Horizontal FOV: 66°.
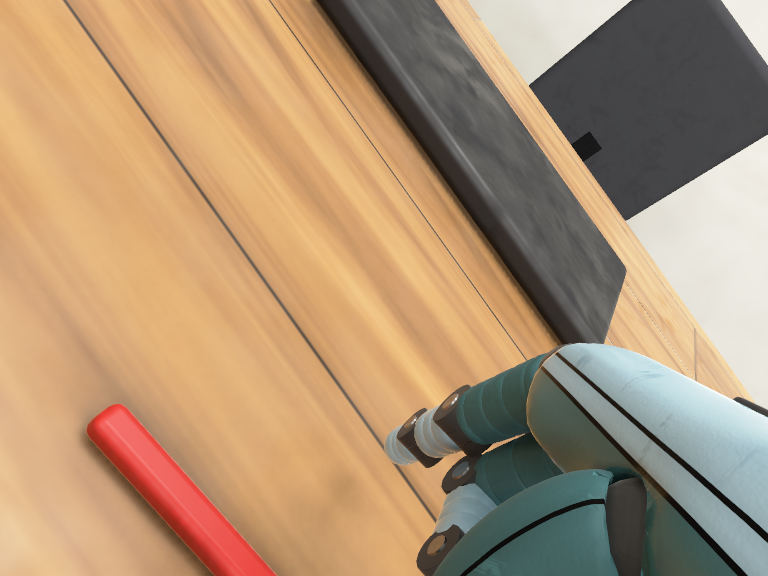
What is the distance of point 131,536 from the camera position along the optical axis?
0.137 metres

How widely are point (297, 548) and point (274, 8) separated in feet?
0.935

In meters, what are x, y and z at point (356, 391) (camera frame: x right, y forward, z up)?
(-0.010, 0.217, -0.038)

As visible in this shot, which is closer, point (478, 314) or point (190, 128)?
point (190, 128)

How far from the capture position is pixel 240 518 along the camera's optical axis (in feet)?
0.521

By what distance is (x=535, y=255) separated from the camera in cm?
36.5

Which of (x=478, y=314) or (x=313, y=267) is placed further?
(x=478, y=314)

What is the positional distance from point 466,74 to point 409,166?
0.151 meters

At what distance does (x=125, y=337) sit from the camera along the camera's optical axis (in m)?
0.162

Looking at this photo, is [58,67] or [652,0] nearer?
[58,67]

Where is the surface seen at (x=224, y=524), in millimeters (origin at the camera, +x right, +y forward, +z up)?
(-40, 146, -59)

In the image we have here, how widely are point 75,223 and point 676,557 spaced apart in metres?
0.167

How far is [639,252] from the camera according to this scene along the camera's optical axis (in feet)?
2.226

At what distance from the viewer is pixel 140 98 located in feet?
0.706

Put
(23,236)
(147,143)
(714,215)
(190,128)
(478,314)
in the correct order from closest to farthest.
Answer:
(23,236) < (147,143) < (190,128) < (478,314) < (714,215)

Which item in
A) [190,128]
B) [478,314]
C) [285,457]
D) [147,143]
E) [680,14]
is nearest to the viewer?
[285,457]

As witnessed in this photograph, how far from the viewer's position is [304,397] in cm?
19.8

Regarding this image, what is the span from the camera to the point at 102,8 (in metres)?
0.226

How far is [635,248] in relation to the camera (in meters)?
0.674

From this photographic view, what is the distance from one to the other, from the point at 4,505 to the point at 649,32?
171.6 cm

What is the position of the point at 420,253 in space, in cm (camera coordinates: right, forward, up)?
(1.9, 30.6, 1.8)

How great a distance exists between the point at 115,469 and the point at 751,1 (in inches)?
103.04

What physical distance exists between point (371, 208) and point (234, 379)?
0.451 feet
